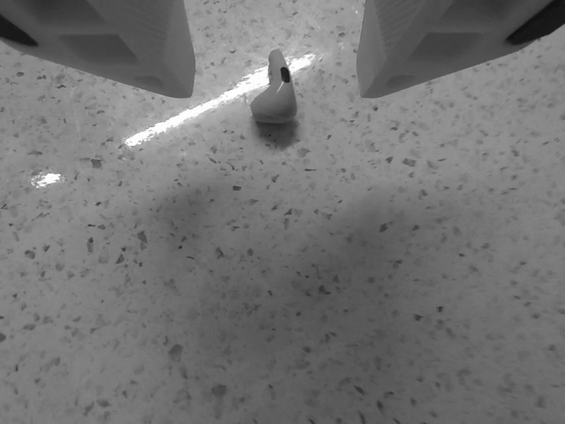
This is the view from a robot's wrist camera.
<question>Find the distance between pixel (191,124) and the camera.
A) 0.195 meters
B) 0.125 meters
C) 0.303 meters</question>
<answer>B</answer>
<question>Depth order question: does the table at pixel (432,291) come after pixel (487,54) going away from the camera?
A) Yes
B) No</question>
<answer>A</answer>
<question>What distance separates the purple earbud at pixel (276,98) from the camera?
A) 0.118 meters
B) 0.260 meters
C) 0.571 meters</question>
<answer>A</answer>
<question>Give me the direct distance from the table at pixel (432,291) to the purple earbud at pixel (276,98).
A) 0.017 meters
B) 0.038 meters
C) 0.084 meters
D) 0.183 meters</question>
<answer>C</answer>
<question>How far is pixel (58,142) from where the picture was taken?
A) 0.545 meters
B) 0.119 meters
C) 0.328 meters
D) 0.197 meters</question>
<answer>B</answer>
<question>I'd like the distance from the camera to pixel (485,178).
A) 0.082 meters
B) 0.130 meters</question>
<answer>B</answer>
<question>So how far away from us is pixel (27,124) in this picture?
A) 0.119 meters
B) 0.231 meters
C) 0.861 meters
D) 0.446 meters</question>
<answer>A</answer>
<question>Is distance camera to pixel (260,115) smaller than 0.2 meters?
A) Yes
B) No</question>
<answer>A</answer>
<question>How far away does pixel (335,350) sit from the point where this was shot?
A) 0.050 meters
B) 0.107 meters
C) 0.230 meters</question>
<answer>B</answer>
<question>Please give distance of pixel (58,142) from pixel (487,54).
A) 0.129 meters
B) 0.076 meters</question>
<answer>A</answer>
